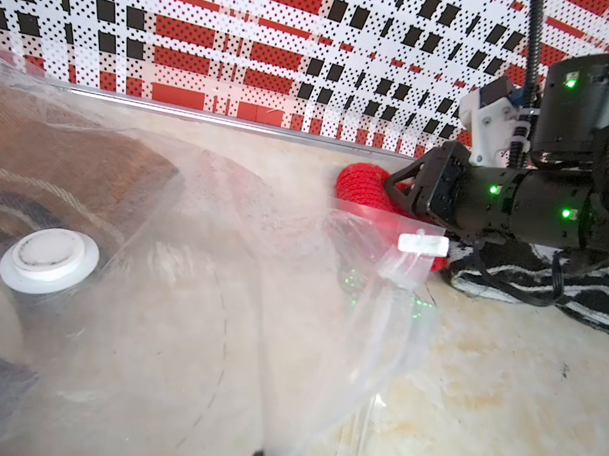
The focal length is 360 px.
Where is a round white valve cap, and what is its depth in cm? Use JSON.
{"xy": [54, 258], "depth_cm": 22.7}
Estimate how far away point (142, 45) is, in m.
0.440
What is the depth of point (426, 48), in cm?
49.1
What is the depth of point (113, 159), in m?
0.349
